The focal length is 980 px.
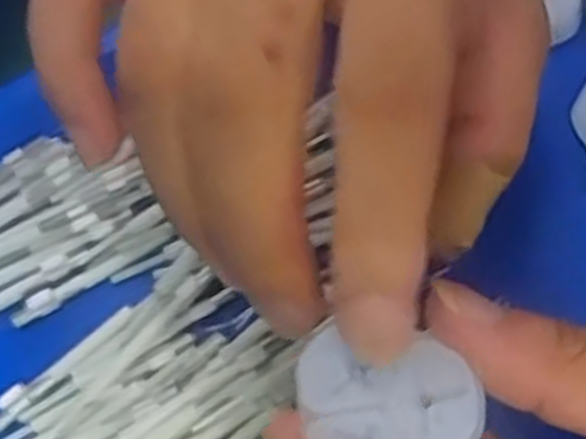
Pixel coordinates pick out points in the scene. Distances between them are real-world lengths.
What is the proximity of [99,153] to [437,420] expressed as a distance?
3.71 inches

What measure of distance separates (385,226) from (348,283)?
1.3 centimetres

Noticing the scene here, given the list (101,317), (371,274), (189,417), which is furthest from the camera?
(101,317)

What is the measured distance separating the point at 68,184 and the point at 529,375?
0.177 meters

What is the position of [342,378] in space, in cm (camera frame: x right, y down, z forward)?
(1.0, 3.2, 19.5)

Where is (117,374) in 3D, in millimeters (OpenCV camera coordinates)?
(-51, 46, 295)

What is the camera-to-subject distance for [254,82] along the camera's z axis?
18.4 centimetres

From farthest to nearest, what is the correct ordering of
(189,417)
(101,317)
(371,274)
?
(101,317)
(189,417)
(371,274)

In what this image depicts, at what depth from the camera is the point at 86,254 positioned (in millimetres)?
310

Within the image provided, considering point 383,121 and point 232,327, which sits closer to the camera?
point 383,121

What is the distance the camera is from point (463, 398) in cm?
19.0

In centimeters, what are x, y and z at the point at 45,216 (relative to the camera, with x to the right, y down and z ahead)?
(-7.6, -0.1, 31.3)

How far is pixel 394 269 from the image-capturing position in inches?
7.17

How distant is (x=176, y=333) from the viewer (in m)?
0.299

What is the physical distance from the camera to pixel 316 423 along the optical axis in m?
0.195

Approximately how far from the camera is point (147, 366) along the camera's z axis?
295 mm

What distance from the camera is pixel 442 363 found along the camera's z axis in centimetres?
19.3

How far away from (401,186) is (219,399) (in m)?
0.122

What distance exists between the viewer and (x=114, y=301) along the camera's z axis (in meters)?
0.308

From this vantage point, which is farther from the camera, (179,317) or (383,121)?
(179,317)

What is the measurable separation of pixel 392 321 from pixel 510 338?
0.025 m

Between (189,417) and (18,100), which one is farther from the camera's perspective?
(18,100)

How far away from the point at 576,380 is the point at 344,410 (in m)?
0.046
